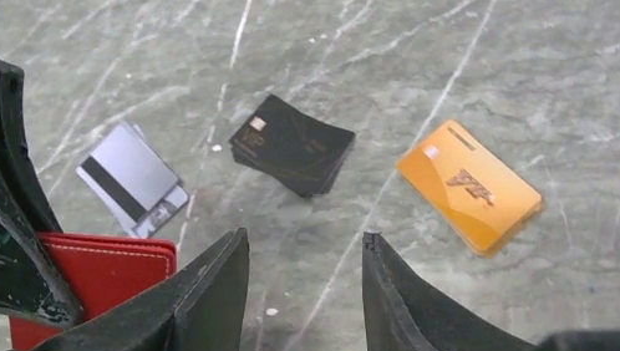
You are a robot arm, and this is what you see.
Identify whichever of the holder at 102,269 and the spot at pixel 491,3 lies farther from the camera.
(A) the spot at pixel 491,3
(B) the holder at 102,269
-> A
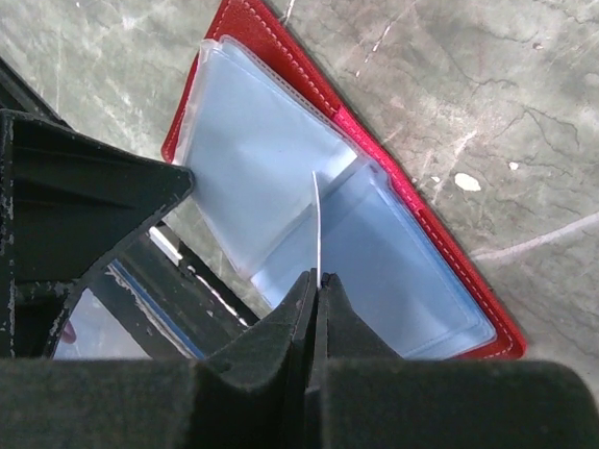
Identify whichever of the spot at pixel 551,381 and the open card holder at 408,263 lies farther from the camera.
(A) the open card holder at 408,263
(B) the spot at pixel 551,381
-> A
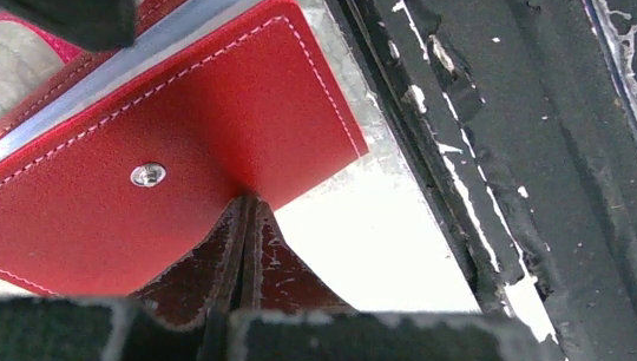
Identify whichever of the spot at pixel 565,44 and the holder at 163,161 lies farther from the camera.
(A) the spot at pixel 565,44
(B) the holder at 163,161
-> A
